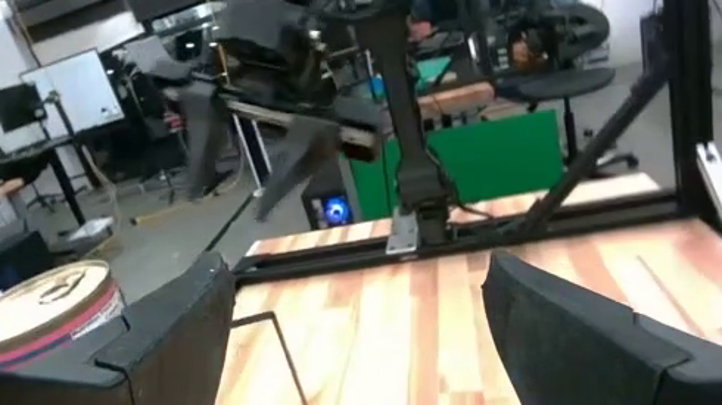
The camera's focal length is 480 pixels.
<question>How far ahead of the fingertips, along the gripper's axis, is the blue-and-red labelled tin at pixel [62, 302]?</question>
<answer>0.131m</answer>
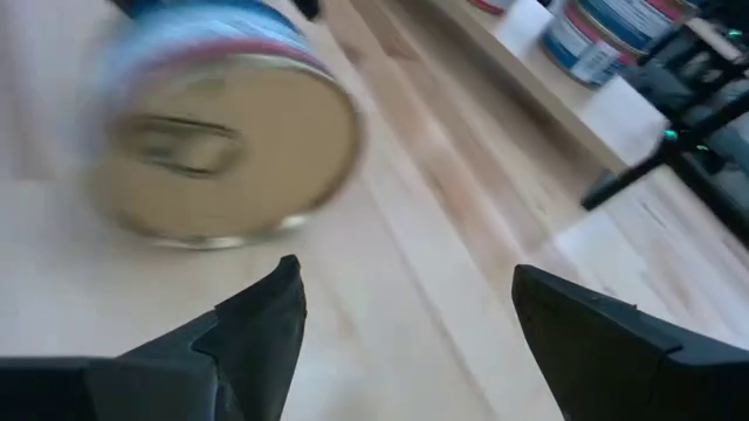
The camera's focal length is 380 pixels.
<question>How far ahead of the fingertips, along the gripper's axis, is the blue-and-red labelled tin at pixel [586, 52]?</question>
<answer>0.249m</answer>
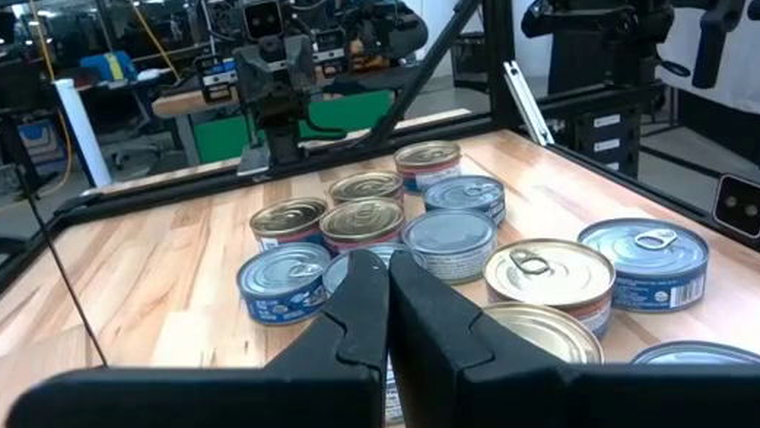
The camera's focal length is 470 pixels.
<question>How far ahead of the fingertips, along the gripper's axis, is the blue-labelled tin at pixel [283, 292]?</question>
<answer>0.207m</answer>
